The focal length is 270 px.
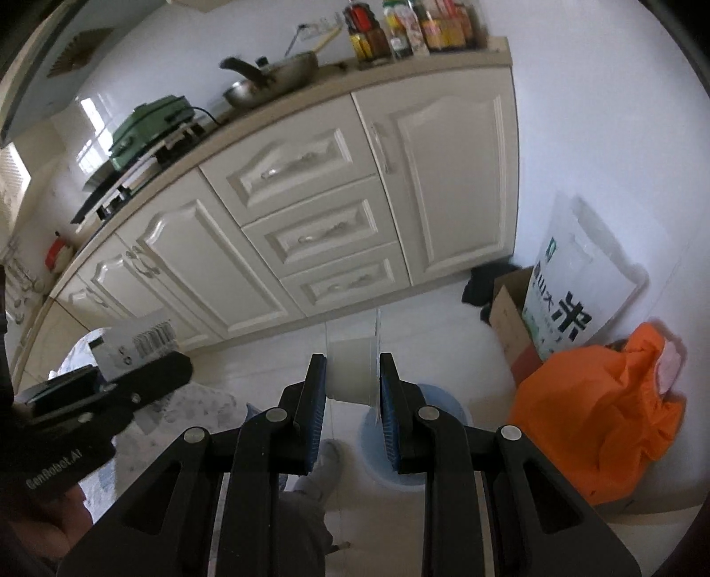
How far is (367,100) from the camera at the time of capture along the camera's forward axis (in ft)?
1.537

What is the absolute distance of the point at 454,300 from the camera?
92.9 centimetres

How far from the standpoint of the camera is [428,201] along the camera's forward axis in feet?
2.224

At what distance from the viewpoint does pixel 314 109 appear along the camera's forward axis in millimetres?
476

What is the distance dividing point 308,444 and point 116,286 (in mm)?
1117

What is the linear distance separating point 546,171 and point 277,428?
703 mm

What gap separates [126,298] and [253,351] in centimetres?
59.3

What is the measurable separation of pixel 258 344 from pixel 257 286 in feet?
1.178

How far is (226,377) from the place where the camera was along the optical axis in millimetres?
1053

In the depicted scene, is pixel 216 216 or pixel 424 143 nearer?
pixel 424 143

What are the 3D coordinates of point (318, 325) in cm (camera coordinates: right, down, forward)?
(-11.8, 12.8, 106.2)

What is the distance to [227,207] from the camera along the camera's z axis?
630 millimetres

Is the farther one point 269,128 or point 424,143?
point 424,143

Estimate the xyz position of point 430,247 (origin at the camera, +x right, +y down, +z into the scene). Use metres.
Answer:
(0.248, -0.135, 0.802)

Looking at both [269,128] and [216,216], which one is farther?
[216,216]

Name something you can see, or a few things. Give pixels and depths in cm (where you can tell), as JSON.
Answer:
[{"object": "pale blue trash bin", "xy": [376, 450], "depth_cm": 54.6}, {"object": "orange plastic bag", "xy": [599, 426]}, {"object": "white rice sack", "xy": [573, 289], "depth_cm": 38.6}, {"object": "open cardboard box", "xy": [510, 319], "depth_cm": 64.7}, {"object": "small white plastic cup", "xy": [351, 372], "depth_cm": 11.4}]

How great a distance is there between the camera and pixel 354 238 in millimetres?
753

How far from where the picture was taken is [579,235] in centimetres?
34.1
